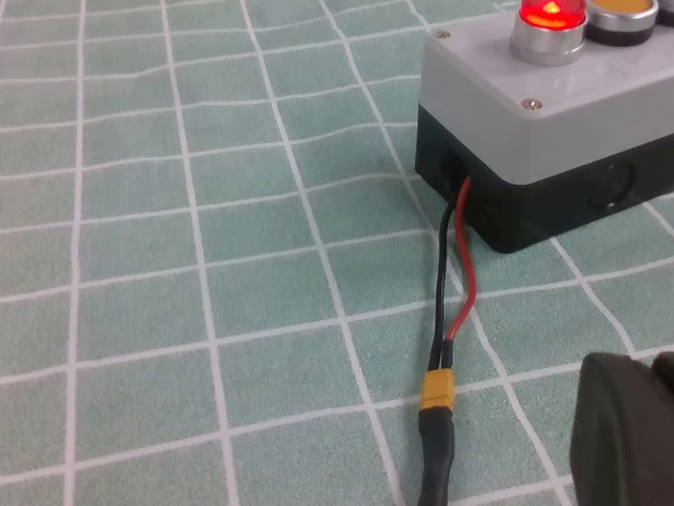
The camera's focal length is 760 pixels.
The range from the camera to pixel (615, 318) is 28 cm.
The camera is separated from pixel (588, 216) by 32 cm.
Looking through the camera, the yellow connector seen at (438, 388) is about 25 cm away.
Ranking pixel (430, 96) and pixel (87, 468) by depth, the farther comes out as pixel (430, 96).
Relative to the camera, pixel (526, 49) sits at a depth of 29 cm.
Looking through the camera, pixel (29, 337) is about 28 cm away.
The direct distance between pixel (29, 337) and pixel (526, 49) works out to 21 cm.
